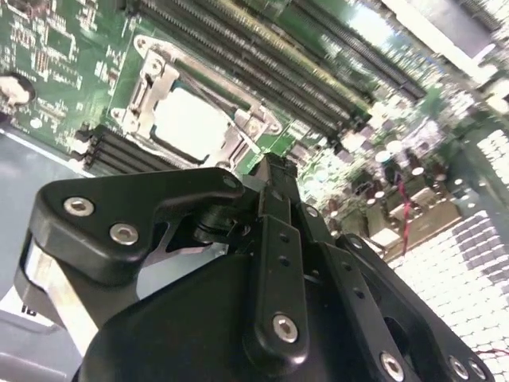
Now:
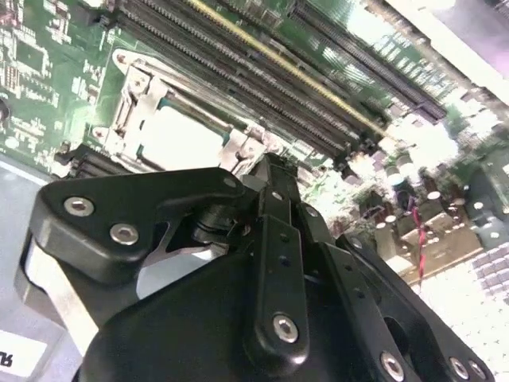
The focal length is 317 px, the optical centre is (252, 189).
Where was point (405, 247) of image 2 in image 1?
[393, 224]
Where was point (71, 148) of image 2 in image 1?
[90, 128]
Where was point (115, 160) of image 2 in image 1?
[130, 139]
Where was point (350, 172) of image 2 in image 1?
[341, 148]
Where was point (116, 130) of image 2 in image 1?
[132, 111]
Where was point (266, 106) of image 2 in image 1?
[267, 88]
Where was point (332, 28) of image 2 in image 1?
[326, 17]
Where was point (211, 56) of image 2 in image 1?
[219, 42]
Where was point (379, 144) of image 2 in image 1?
[368, 122]
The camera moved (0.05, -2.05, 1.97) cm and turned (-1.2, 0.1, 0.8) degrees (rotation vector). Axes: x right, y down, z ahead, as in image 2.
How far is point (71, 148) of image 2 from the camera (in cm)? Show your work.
In image 1: (90, 128)
Lens distortion: small
Without the rotation = (90, 128) rotated by (1.2, -0.1, -0.8) degrees = (88, 123)
Shift in y = 123 − 148 = -25 px
Pixels from centre = 123 − 189 = -66 px
Depth = (focal length × move down − pixels from centre × move ahead) ÷ shift = (317 × (-2.05) − (-66) × 1.97) ÷ (-25) = (-649.85 − (-130.02)) ÷ (-25) = -519.83 ÷ (-25) = 20.8 cm
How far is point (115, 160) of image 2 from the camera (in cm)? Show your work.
In image 1: (130, 139)
Lens distortion: small
Without the rotation = (130, 139) rotated by (1.2, -0.1, -0.8) degrees = (128, 134)
Shift in y = 134 − 160 = -26 px
Pixels from centre = 134 − 189 = -55 px
Depth = (focal length × move down − pixels from centre × move ahead) ÷ shift = (317 × (-2.05) − (-55) × 1.97) ÷ (-26) = (-649.85 − (-108.35)) ÷ (-26) = -541.5 ÷ (-26) = 20.8 cm
